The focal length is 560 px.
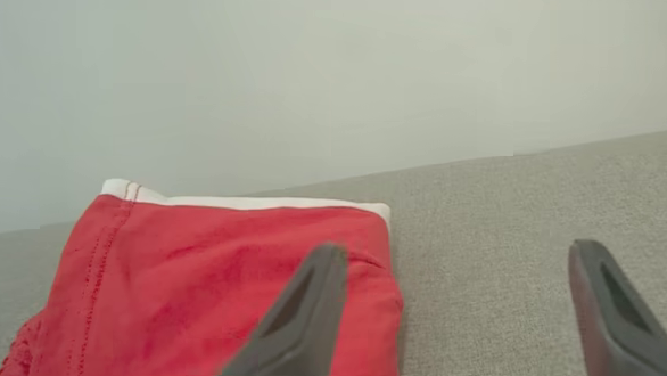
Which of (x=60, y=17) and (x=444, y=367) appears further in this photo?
(x=60, y=17)

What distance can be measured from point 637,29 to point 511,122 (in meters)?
0.162

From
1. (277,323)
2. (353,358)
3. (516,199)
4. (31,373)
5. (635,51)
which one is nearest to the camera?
(277,323)

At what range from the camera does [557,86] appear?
1.905 ft

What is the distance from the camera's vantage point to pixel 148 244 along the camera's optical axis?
0.296m

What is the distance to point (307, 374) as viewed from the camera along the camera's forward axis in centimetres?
8.8

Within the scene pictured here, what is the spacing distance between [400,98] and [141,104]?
0.896 feet

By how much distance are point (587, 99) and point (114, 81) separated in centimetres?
50.1

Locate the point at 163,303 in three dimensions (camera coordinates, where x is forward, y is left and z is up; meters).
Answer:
(0.270, 0.073, -0.052)

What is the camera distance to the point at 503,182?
0.399 meters

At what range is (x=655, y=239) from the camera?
285 mm

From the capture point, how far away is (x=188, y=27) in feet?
2.075

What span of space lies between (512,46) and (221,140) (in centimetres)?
33.2

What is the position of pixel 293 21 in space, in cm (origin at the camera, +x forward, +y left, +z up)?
(60.9, 3.5, 16.5)

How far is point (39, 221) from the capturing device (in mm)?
749

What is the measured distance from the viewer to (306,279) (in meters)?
0.103

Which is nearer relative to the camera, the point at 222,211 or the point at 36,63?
the point at 222,211

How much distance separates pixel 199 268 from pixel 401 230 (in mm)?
132

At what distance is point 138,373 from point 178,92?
451 millimetres

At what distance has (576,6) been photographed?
0.547 meters

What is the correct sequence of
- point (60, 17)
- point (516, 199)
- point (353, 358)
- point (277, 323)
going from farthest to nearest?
point (60, 17)
point (516, 199)
point (353, 358)
point (277, 323)

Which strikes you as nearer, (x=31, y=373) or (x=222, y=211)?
(x=31, y=373)

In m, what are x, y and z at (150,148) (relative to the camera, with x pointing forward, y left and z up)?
(0.691, 0.192, 0.040)
